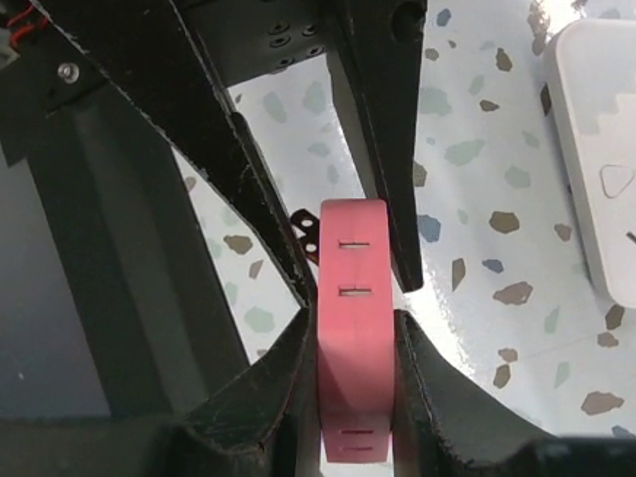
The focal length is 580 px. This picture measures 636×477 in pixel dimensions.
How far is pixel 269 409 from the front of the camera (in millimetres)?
84

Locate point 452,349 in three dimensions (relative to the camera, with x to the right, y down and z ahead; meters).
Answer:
(0.076, 0.062, 0.317)

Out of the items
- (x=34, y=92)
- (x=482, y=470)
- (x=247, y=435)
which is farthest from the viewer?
(x=34, y=92)

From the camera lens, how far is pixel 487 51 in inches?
12.08

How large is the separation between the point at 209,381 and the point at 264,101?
180 millimetres

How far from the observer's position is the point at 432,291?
1.052ft

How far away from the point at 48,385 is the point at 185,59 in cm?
37.7

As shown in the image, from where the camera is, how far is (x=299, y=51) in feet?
0.56

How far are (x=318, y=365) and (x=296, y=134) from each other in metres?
0.25

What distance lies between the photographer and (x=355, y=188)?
0.34m

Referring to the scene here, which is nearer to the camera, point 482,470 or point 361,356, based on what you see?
point 482,470

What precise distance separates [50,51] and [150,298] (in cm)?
18.3

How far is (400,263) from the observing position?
159mm

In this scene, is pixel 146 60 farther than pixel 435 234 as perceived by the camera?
No

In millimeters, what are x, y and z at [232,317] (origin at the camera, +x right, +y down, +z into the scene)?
(-53, 50, 368)

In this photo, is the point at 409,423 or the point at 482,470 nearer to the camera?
the point at 482,470

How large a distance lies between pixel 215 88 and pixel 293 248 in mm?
45

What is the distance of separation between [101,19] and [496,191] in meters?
0.24

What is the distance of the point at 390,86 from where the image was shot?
128mm

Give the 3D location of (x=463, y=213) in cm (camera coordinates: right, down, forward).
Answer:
(8.1, -1.4, 31.3)

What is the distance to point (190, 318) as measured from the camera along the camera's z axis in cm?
37.5

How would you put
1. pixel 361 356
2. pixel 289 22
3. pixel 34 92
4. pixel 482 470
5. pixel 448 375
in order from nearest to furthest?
pixel 482 470, pixel 448 375, pixel 361 356, pixel 289 22, pixel 34 92

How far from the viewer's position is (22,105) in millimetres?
423
